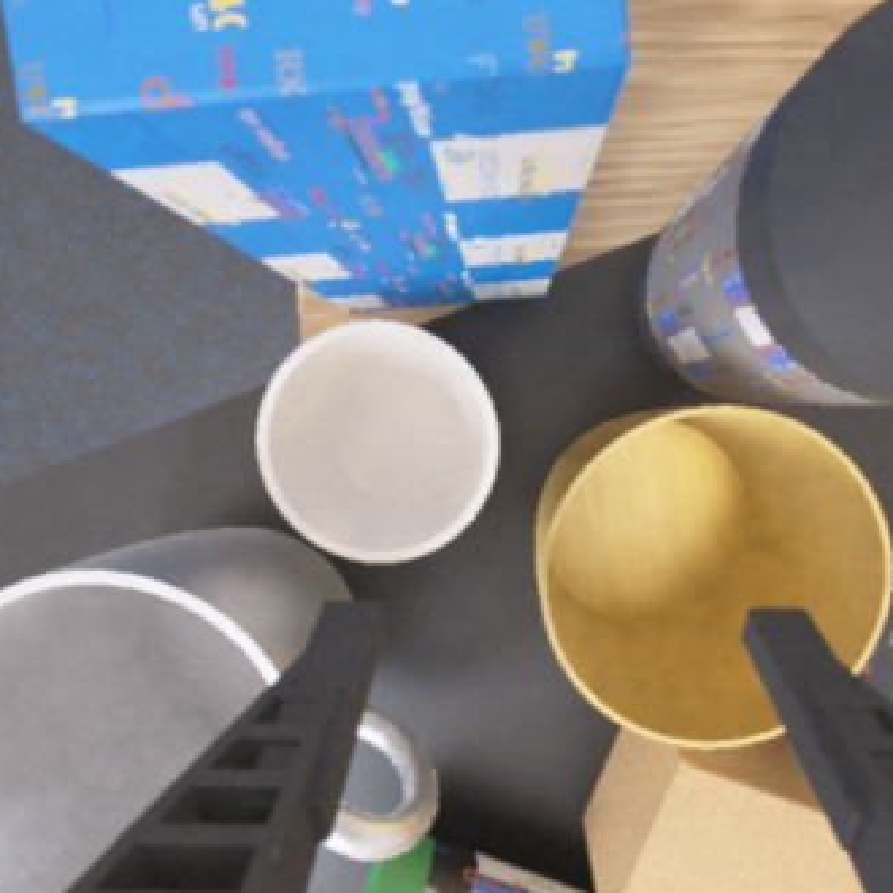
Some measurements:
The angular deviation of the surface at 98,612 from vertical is 6°.
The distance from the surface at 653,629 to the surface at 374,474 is 107 mm.
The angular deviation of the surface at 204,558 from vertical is 2°.
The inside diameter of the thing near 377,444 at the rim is 59 mm.
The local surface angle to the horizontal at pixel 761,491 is 86°.
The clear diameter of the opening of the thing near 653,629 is 76 mm.
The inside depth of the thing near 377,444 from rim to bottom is 40 mm.
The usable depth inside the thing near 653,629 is 76 mm.
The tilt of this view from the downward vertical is 6°.
